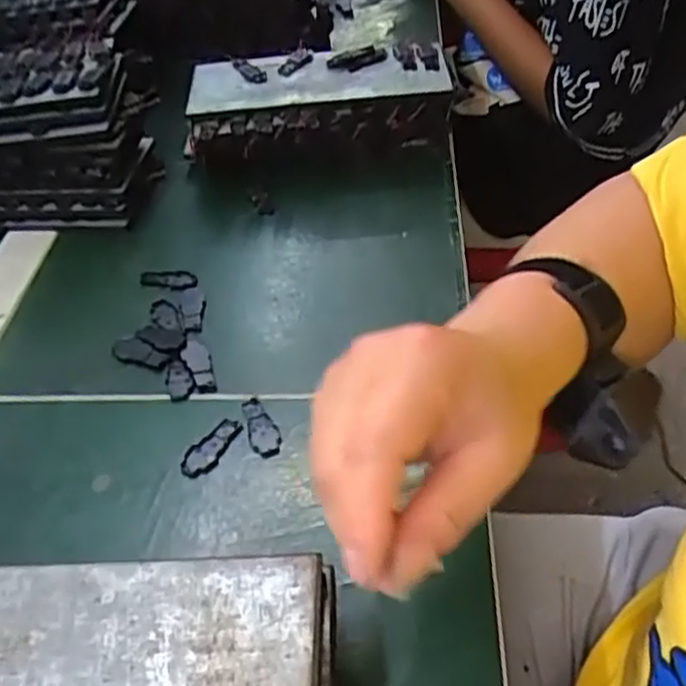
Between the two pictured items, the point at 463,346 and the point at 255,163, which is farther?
the point at 255,163

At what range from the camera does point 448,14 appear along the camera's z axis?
830 millimetres

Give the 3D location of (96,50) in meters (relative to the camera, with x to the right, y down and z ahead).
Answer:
(-0.186, -0.221, 0.551)

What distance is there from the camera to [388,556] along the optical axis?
0.215m

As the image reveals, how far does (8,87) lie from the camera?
525 millimetres

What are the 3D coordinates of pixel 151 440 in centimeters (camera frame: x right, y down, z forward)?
(-10.4, 5.3, 39.2)

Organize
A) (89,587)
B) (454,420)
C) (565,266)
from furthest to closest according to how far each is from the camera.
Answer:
1. (565,266)
2. (89,587)
3. (454,420)

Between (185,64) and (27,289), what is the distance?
12.52 inches

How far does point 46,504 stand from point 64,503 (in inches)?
0.44

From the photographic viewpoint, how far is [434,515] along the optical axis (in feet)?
0.736

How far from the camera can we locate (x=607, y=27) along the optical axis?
708 mm

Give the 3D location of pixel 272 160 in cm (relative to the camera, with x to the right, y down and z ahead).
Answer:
(-5.2, -13.5, 53.7)

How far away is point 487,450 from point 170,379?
0.775 feet

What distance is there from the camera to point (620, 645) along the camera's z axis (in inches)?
16.51

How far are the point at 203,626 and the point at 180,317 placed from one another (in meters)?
0.237

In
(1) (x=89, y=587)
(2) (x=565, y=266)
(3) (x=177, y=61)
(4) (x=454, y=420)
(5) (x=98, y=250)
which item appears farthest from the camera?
(3) (x=177, y=61)

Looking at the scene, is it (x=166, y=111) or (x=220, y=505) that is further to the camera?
(x=166, y=111)

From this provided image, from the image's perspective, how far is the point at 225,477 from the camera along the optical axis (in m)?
0.369

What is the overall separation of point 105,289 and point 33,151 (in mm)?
120

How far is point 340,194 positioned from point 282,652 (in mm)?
369

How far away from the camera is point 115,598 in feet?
0.905

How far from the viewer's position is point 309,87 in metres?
0.554

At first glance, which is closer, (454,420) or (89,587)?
(454,420)
